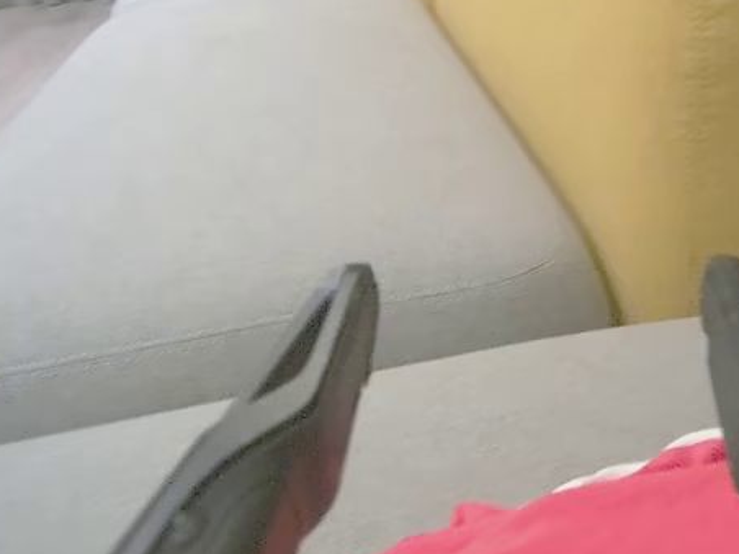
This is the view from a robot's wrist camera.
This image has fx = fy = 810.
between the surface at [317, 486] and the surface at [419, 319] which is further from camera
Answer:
surface at [419, 319]
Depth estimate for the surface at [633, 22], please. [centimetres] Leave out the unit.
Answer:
49.8
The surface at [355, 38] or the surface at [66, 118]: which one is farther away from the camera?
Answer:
surface at [355, 38]
